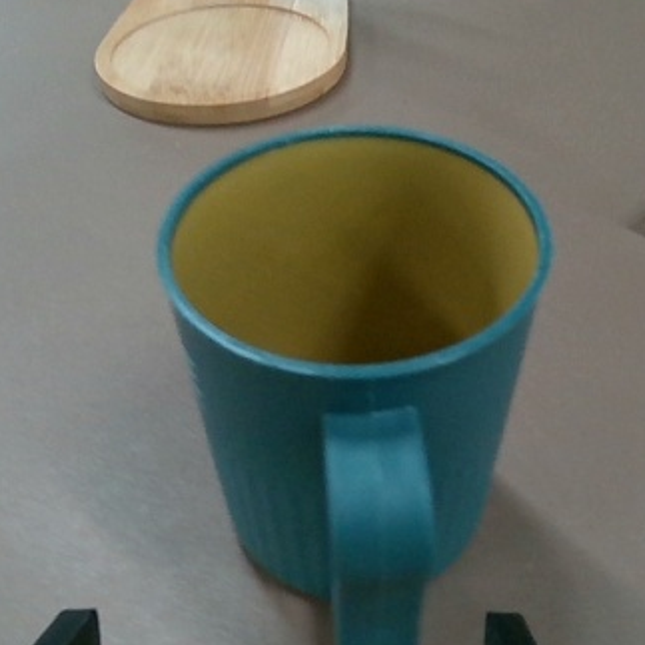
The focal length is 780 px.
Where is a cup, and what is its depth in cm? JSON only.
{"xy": [354, 386], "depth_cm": 13.7}
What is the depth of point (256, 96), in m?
0.38
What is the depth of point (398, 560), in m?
0.13
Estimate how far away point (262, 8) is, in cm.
46.2
